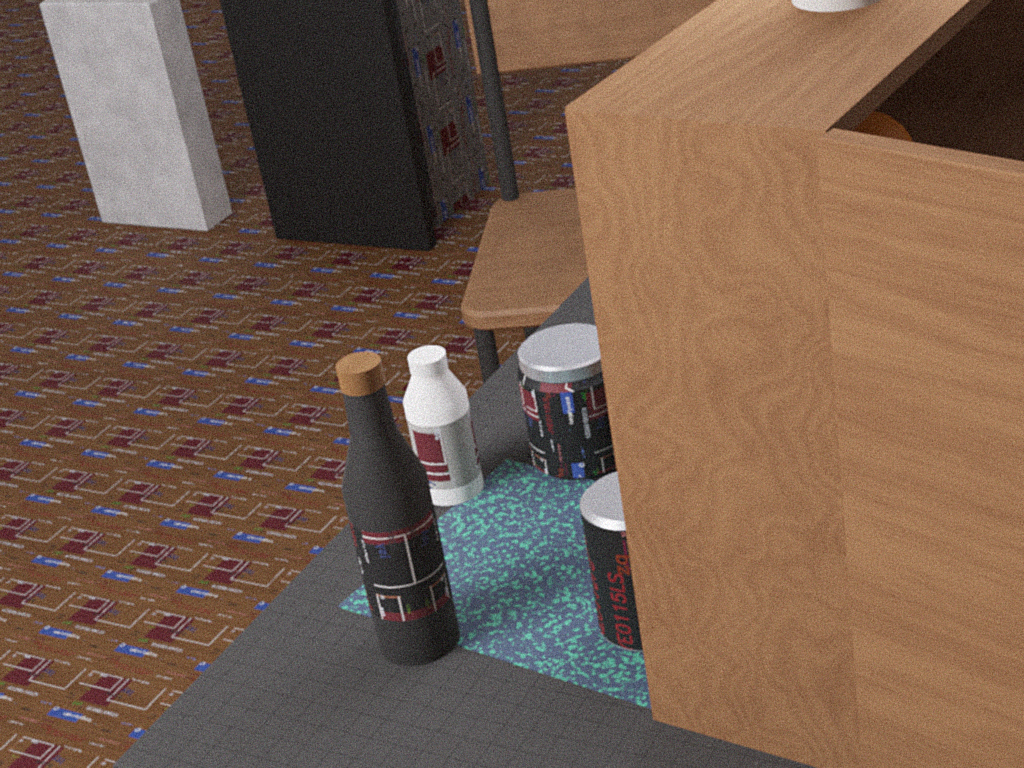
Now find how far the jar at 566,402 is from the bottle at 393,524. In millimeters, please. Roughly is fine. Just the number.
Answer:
248
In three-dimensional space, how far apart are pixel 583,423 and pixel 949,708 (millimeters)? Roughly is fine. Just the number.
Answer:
478
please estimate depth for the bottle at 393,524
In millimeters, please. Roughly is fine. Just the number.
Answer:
1171
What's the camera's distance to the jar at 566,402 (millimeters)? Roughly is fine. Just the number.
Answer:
1370
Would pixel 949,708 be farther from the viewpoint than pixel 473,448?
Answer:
No.
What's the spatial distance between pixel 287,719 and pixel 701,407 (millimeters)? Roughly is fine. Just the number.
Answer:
404
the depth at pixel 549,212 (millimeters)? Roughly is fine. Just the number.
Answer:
2644
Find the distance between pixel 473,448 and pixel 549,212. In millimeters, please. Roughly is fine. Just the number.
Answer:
1285
